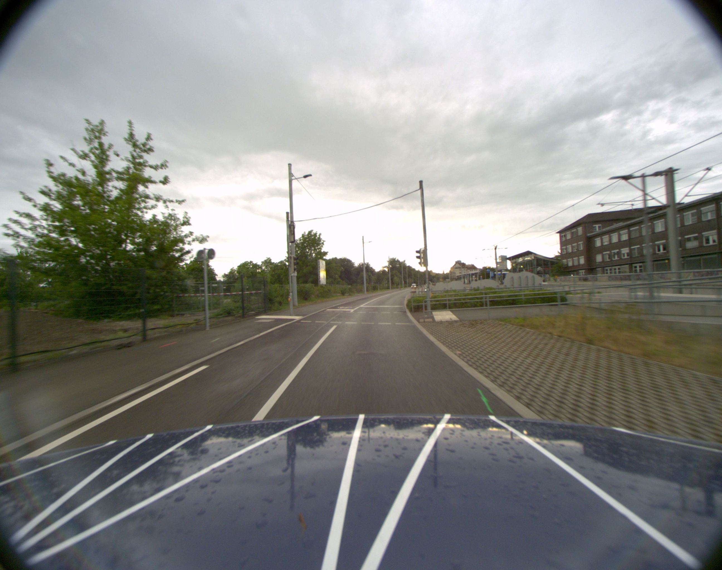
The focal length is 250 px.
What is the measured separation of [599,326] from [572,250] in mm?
83832

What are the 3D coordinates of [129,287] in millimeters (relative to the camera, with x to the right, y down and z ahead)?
(-12998, -5, 14157)

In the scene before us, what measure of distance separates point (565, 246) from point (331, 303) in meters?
82.0

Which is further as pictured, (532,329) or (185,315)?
(185,315)

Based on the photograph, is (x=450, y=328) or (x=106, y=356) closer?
(x=106, y=356)

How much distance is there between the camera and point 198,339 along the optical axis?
8.06 m

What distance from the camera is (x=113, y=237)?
14277 mm

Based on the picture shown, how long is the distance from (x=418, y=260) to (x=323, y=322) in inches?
210

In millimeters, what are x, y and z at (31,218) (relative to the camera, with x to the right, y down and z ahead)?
(-18835, -3963, 14441)

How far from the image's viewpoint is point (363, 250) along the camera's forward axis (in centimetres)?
4704

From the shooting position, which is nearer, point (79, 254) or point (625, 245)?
point (79, 254)

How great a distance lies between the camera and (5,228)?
13.7 m

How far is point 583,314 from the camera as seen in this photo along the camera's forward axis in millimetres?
7093

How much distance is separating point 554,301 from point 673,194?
889cm

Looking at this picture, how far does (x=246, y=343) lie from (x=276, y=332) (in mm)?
1559

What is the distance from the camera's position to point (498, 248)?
4230 centimetres

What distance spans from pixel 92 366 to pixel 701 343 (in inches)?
483

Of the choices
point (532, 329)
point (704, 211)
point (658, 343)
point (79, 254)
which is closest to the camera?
point (658, 343)

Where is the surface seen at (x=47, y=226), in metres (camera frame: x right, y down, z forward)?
(-18.65, -3.65, 15.03)

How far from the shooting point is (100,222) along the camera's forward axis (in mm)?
14031

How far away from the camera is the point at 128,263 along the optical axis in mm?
14196

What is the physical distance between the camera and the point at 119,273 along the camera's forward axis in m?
15.1

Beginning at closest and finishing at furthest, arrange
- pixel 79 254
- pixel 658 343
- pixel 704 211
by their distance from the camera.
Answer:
pixel 658 343 < pixel 79 254 < pixel 704 211
